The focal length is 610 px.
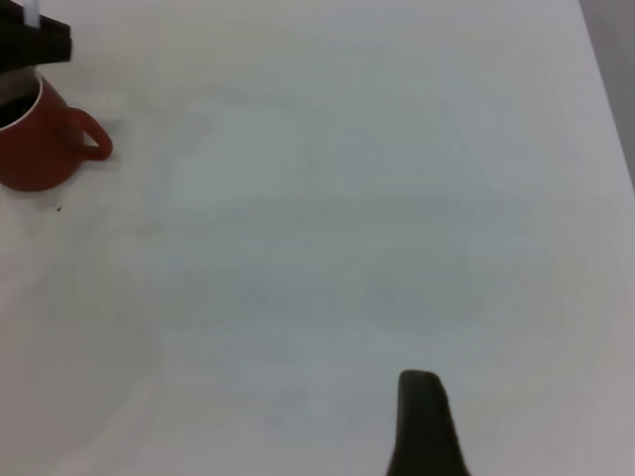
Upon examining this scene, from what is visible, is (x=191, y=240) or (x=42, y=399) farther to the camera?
(x=191, y=240)

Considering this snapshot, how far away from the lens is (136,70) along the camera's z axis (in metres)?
0.643

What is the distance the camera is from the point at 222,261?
0.532 metres

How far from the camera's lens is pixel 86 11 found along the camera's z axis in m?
0.688

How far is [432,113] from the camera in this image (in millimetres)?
605

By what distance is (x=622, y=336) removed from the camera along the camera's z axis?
49.1 centimetres

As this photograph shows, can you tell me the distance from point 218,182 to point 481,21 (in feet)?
1.093

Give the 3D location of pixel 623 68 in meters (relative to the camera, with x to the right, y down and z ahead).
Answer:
(0.396, -0.220, 0.811)

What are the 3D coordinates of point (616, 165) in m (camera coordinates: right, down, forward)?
(0.272, -0.066, 0.570)

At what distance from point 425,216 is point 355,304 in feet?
0.348

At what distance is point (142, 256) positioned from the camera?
21.14 inches

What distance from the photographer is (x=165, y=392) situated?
0.478 meters

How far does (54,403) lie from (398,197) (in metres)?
0.332

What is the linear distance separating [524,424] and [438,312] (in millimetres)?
105

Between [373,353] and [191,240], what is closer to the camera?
[373,353]

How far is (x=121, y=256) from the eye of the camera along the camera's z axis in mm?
537

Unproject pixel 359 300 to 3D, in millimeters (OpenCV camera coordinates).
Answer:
(35, 52, 511)

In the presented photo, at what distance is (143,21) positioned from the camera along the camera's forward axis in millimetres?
678

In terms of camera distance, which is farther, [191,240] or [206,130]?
[206,130]

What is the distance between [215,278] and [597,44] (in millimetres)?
595

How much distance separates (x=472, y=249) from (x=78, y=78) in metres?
0.432

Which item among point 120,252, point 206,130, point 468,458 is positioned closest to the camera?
point 468,458

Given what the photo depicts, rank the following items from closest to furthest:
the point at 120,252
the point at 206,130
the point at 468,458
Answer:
the point at 468,458
the point at 120,252
the point at 206,130
